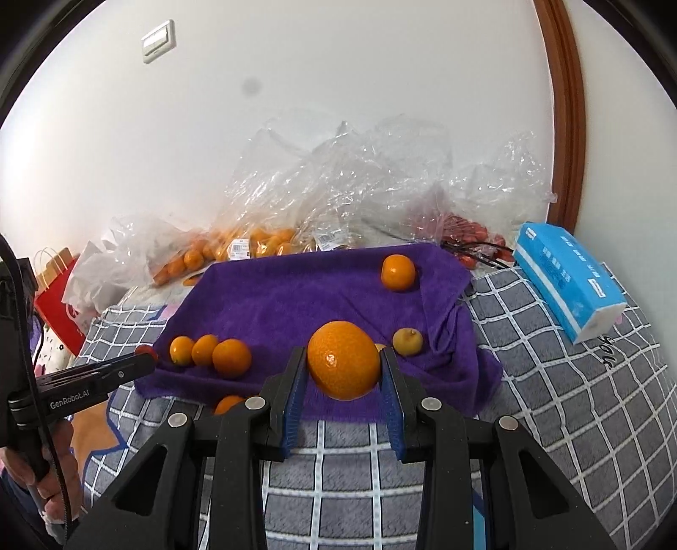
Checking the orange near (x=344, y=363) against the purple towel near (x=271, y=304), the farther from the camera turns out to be the purple towel.
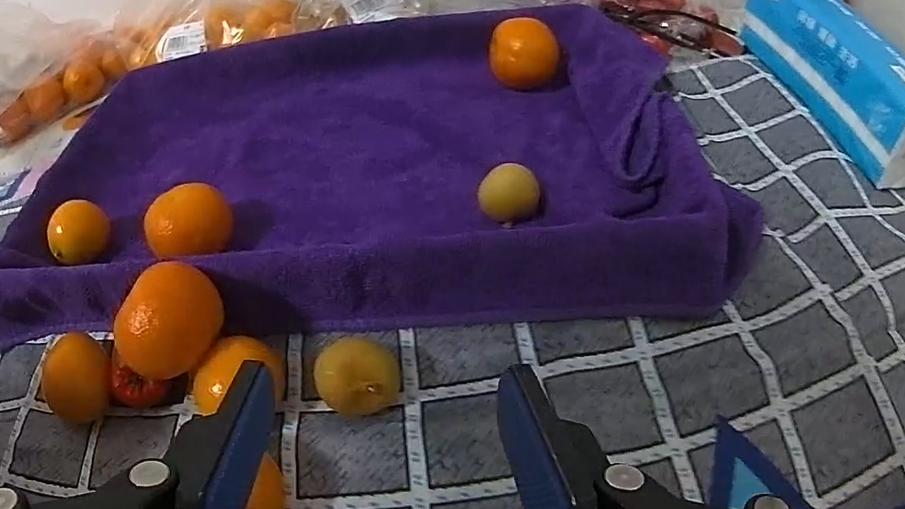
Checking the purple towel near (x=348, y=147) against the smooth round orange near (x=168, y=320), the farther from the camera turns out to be the purple towel.
